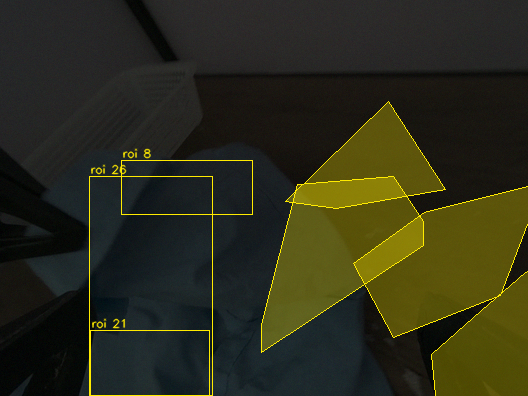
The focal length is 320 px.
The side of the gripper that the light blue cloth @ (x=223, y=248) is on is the left.
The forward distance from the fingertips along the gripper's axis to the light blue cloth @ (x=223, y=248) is 11 centimeters.
